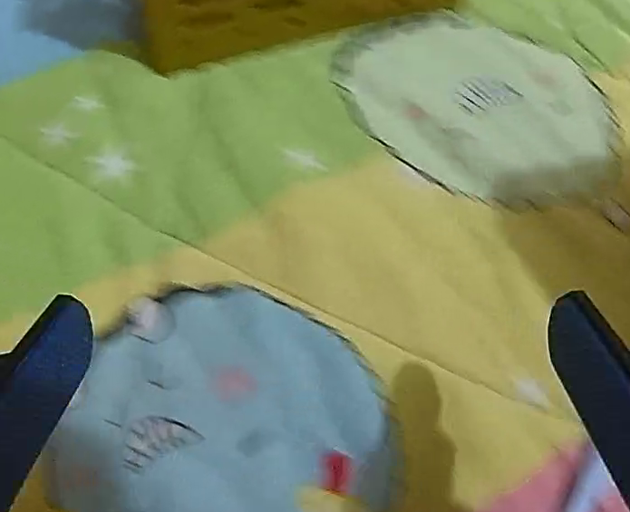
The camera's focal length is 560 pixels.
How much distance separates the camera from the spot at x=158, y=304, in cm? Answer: Looks like 16.7 cm.
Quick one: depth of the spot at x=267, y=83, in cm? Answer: Close to 21.7 cm.
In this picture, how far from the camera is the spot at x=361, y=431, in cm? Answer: Around 14.7 cm.
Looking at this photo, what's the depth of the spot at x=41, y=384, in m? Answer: It's 0.089 m away.
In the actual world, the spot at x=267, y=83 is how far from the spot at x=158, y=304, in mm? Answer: Roughly 102 mm in a straight line.
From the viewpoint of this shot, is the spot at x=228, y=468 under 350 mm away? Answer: yes
